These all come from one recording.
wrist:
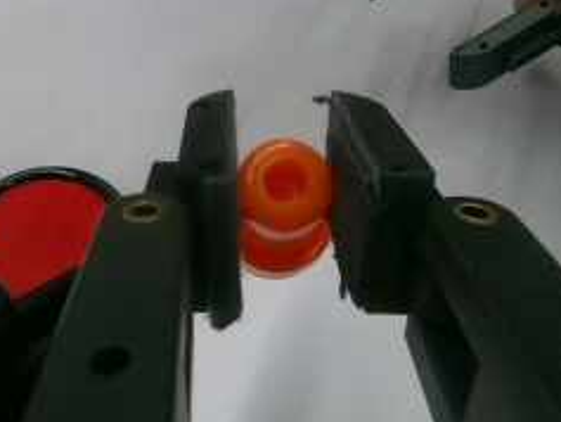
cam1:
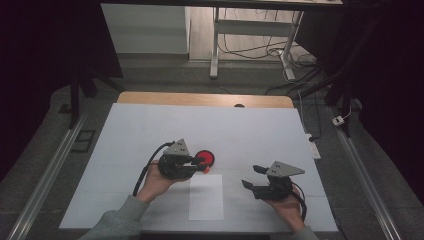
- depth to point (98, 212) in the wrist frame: 0.20 meters
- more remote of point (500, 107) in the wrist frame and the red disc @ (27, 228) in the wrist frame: point (500, 107) in the wrist frame
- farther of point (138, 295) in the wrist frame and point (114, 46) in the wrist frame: point (114, 46) in the wrist frame
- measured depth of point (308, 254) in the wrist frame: 0.11 meters
